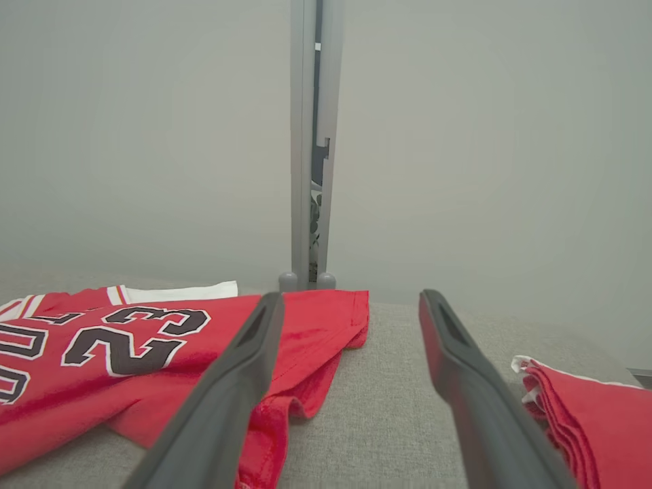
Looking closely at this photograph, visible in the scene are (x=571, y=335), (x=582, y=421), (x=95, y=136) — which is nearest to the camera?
(x=582, y=421)

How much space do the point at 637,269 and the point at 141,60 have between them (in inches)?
37.63

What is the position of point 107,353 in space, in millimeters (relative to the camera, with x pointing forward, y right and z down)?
(232, -150, 75)

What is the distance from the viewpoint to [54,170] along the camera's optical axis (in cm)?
63.1

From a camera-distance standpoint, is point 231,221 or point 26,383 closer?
point 26,383

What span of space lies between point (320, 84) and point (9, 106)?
0.528 m

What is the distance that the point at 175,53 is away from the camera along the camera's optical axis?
54.4 cm

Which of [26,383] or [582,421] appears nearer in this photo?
[582,421]

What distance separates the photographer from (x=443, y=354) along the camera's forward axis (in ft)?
0.255

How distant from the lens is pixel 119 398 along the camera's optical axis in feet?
0.661

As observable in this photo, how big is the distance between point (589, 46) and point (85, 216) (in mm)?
901

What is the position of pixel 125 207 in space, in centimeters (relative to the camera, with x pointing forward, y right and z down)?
(65.0, -37.1, -6.8)

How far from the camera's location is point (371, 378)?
0.865ft

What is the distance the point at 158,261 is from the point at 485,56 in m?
0.684

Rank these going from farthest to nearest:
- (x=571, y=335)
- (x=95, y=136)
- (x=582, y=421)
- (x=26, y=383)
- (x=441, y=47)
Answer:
(x=95, y=136), (x=441, y=47), (x=571, y=335), (x=26, y=383), (x=582, y=421)

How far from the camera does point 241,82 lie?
1.813 ft

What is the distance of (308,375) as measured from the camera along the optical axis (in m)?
0.234

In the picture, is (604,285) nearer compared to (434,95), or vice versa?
(434,95)

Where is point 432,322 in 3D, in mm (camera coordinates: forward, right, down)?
(87, 29, 21)

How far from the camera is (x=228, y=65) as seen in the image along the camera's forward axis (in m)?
0.544

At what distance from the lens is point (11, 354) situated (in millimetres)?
228

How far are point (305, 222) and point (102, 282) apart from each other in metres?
0.340

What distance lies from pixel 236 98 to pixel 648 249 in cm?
79.4
